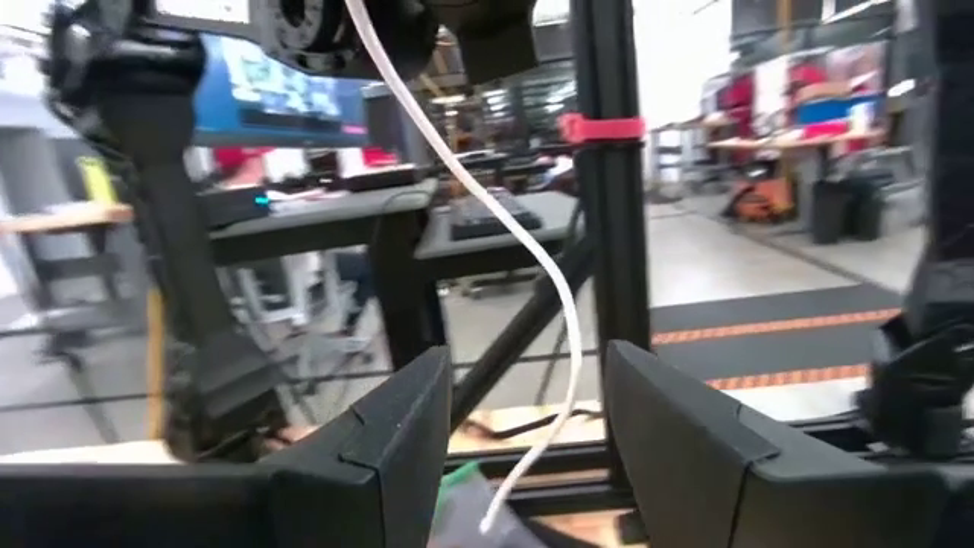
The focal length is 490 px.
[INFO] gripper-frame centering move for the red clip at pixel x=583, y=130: right 5.3 centimeters, up 3.6 centimeters
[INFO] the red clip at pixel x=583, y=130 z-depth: 34.1 centimeters
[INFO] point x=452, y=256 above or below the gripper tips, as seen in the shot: above
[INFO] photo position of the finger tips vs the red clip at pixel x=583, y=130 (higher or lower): lower
